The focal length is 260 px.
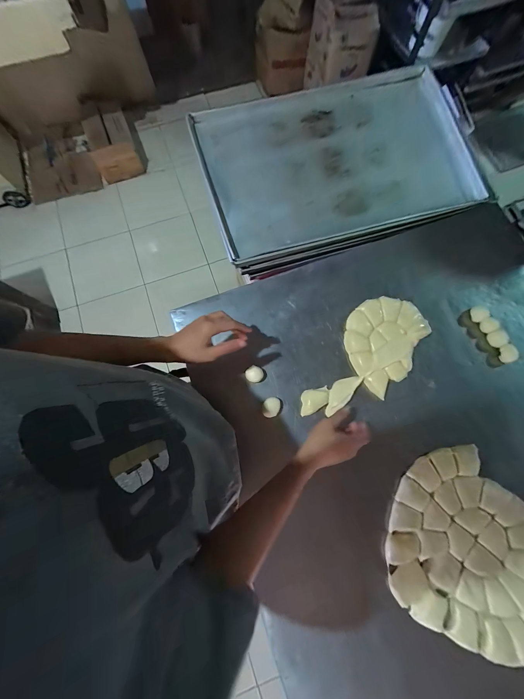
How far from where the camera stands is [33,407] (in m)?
0.185

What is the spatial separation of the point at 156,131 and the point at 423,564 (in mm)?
2887

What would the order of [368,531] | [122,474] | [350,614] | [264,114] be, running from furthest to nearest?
[264,114] > [368,531] > [350,614] > [122,474]

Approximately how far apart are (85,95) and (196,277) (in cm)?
138.2

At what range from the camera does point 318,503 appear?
2.316ft

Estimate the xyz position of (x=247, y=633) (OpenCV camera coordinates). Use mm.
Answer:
(-15, 303, 276)

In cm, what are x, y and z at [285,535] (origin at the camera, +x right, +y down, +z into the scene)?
(6.1, 47.8, 66.5)

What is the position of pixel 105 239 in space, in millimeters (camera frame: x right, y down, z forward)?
(-1166, -815, 1922)

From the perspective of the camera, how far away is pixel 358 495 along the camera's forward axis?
2.245 ft

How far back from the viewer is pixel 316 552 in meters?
0.609

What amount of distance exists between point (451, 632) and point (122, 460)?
0.655 meters

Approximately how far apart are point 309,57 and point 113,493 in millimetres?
2974

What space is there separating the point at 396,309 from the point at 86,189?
2417mm

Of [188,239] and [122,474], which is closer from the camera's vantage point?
[122,474]

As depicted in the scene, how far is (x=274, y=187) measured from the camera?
2.289ft

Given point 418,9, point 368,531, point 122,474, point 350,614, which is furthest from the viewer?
point 418,9

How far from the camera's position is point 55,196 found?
206.3 centimetres

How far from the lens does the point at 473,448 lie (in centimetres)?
53.8

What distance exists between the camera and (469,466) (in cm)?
52.9

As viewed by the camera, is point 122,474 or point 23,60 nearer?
point 122,474

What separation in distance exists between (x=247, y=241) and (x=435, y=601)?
0.829 m

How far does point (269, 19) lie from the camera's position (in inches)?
70.27

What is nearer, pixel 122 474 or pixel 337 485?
pixel 122 474
